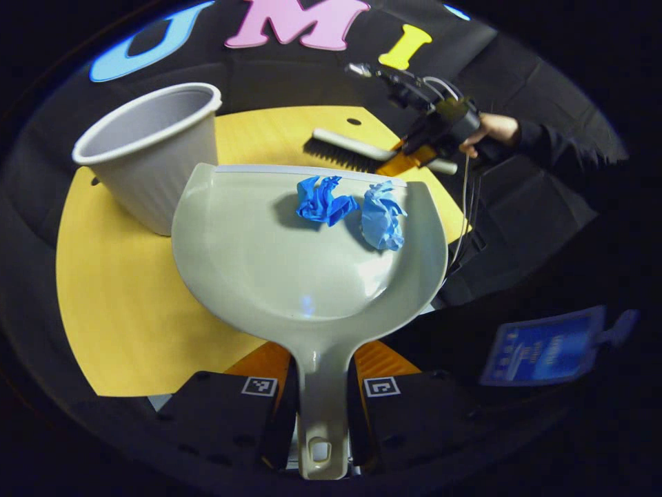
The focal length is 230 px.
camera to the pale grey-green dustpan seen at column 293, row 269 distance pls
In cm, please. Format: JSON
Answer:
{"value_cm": 15.1}
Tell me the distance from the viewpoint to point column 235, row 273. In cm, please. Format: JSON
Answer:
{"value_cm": 14.2}
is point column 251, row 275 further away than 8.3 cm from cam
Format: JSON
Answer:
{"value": true}
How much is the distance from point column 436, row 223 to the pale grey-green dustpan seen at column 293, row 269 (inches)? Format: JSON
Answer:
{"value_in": 4.5}
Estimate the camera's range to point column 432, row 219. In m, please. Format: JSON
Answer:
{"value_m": 0.159}
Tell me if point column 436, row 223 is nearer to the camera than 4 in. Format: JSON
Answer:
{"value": false}
